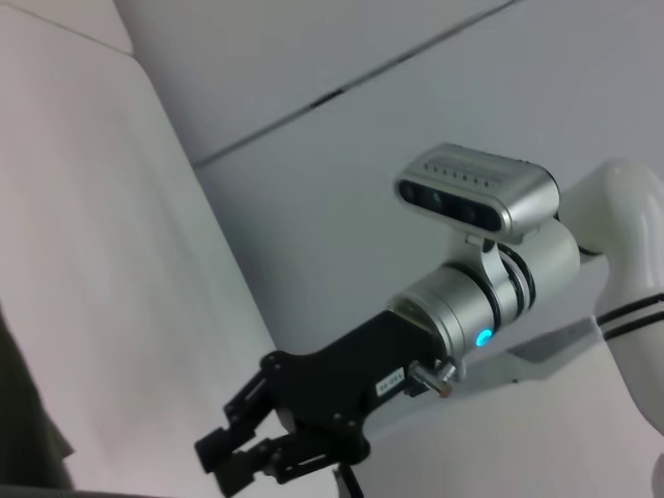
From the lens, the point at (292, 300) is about 79.4 centimeters away.
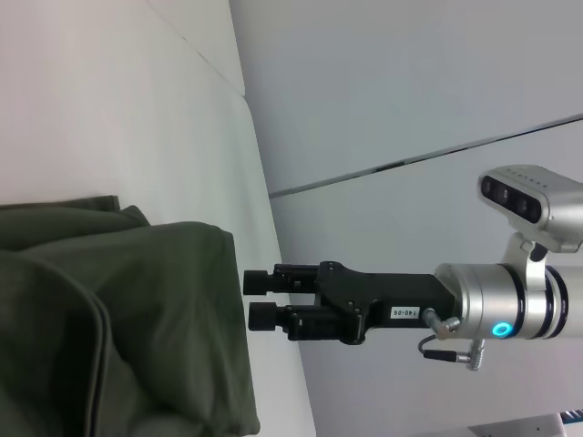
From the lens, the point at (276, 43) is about 84.0 centimeters away.
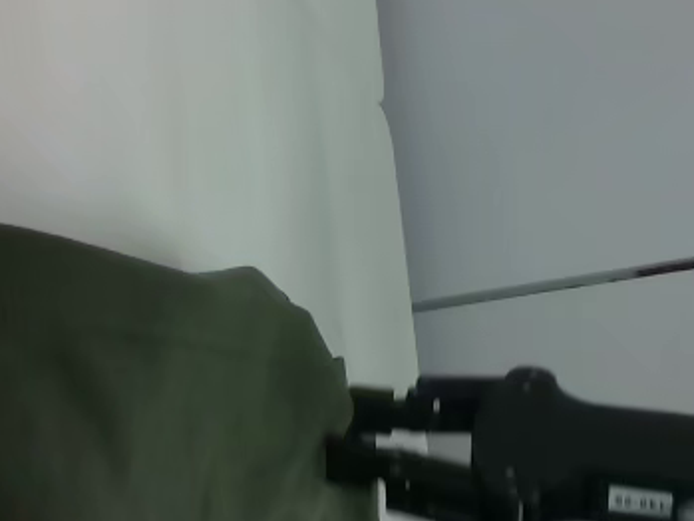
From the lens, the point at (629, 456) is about 45.2 centimeters away.
